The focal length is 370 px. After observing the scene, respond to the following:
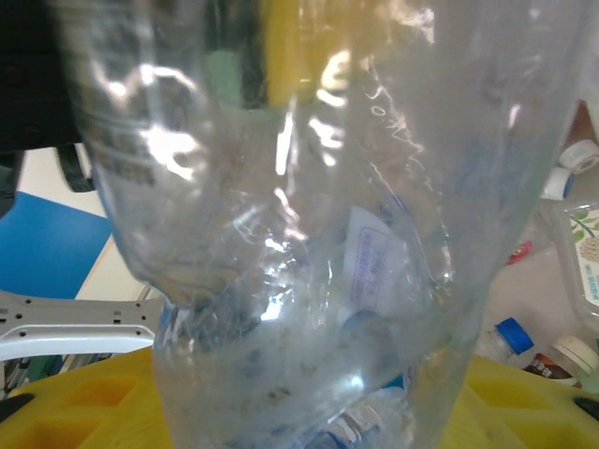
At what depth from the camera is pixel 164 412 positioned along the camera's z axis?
0.229 feet

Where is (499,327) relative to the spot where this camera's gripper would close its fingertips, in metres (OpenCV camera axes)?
(0.183, 0.061, 0.240)

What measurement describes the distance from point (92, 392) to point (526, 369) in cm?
35.6

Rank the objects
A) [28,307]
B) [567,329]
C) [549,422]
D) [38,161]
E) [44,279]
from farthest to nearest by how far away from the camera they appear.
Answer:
[44,279] > [38,161] > [28,307] > [567,329] > [549,422]

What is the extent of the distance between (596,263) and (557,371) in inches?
3.69

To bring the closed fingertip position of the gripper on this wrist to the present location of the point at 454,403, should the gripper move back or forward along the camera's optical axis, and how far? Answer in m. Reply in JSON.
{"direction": "back", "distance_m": 0.029}

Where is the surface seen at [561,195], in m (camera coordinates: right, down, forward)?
(0.238, -0.027, 0.329)

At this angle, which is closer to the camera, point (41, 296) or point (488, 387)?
point (488, 387)

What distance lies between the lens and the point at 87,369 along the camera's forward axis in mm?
73

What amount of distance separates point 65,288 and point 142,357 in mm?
733

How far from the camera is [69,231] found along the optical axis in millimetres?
644

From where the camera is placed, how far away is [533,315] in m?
0.349

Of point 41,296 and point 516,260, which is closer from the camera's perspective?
point 516,260

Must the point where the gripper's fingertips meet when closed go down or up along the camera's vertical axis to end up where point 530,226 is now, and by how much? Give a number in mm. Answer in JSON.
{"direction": "up", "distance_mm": 31}

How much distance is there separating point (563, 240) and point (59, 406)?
36.3 centimetres

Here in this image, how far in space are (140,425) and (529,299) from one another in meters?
0.389

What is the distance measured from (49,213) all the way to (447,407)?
2.298 feet

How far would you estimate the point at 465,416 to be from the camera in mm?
61

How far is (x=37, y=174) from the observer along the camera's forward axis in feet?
1.801

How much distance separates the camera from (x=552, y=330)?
33.6 centimetres

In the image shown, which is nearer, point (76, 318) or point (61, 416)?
point (61, 416)

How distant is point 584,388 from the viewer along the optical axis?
0.953ft

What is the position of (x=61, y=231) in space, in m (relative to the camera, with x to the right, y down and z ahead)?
(-0.411, 0.012, 0.634)

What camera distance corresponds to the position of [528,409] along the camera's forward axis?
60 mm

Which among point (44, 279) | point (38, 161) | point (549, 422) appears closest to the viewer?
point (549, 422)

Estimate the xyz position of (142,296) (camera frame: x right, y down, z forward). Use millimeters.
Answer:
(-337, 157, 796)

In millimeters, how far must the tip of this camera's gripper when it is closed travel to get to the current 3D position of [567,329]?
345
